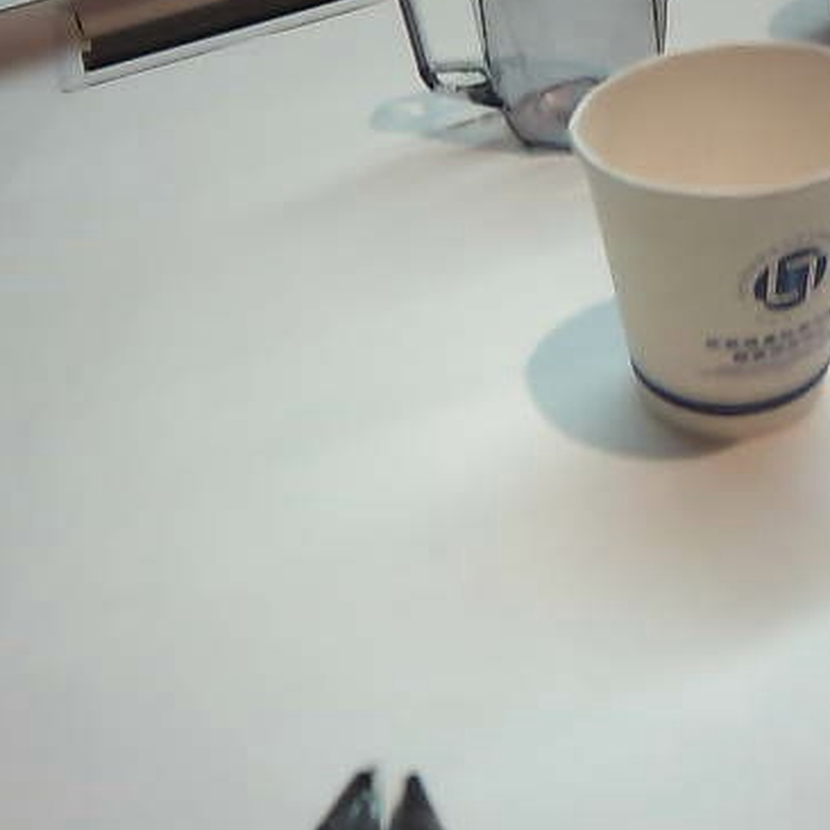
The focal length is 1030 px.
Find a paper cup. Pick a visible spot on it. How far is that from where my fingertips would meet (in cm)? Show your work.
Where the fingertips would meet: at (383, 816), depth ≈ 9.5 cm
Paper cup: at (729, 157), depth ≈ 28.5 cm
Ahead = object depth − fingertip depth = 28.5 − 9.5 = 19.0 cm
Right of the fingertips ≈ 7.7 cm
Down from the fingertips ≈ -10.6 cm
Straight-line distance = √(ahead² + right² + down²) = √(19.0² + 7.7² + (-10.6)²) = 23.1 cm
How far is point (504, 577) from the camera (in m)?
0.260
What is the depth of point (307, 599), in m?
0.265
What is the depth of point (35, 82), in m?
0.545
